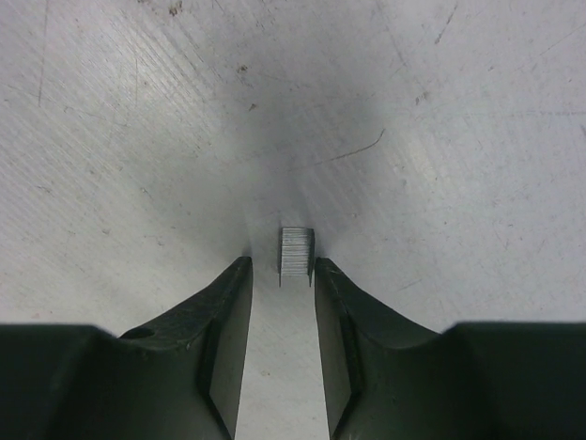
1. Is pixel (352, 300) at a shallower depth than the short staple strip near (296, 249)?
Yes.
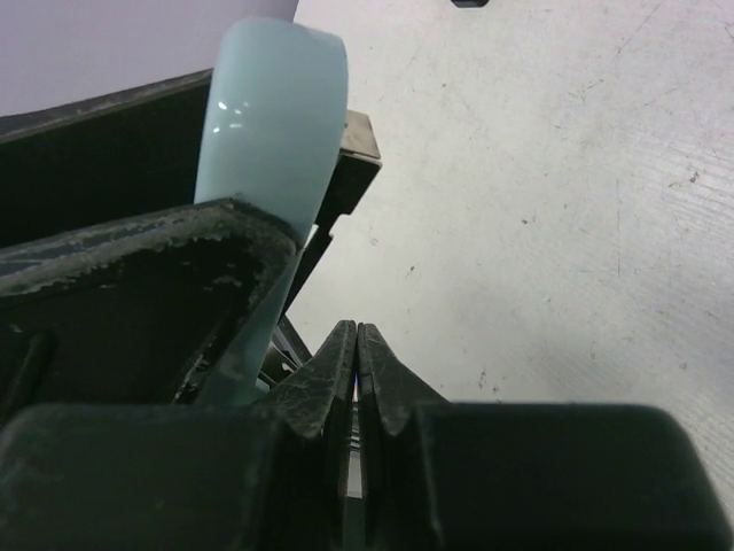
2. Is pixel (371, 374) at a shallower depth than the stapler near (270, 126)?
No.
